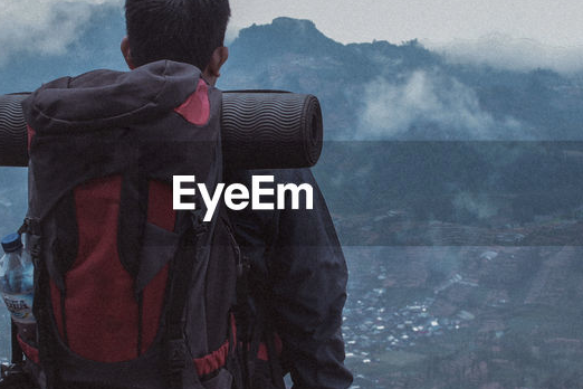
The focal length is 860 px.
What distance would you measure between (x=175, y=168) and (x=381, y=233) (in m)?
56.1

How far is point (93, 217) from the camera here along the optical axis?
1.66 m

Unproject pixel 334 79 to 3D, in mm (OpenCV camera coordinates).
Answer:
(3686, -9598, 71654)

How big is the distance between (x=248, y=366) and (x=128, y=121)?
2.03 ft

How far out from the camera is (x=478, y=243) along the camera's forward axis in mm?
63953

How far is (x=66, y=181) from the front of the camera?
1683 mm

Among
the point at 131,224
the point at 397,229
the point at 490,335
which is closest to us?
the point at 131,224

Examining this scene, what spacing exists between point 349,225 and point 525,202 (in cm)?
1975

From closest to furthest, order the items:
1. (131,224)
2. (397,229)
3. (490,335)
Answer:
(131,224)
(490,335)
(397,229)

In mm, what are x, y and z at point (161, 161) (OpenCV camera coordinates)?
(-247, -63, 1660)

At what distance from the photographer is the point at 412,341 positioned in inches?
1817

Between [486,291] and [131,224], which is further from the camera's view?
[486,291]

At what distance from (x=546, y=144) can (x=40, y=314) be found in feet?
250

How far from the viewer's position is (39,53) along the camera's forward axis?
189 ft

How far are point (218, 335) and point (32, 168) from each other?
504 mm

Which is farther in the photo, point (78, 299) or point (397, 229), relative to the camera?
point (397, 229)

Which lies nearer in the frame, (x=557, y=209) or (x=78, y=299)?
(x=78, y=299)

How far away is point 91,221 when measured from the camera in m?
1.66

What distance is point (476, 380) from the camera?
39.5 m

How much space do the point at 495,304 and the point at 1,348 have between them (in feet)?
99.9

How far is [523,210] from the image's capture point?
66.0 meters

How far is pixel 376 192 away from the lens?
61.4m

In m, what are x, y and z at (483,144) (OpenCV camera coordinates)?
(17.94, -4.63, 78.77)
